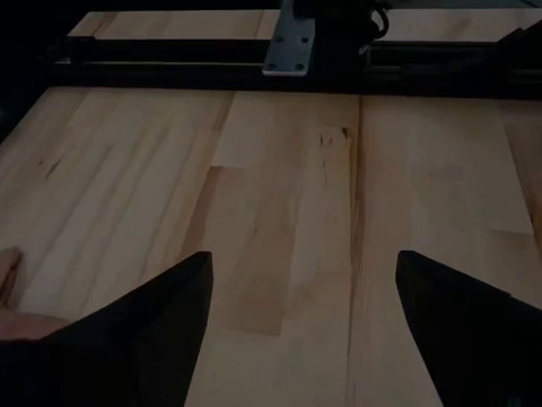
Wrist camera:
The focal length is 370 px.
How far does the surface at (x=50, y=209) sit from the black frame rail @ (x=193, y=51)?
around 0.253m

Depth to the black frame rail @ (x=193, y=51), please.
around 0.459m

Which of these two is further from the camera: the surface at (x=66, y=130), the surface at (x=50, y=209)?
the surface at (x=66, y=130)

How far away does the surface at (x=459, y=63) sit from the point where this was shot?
around 0.379m

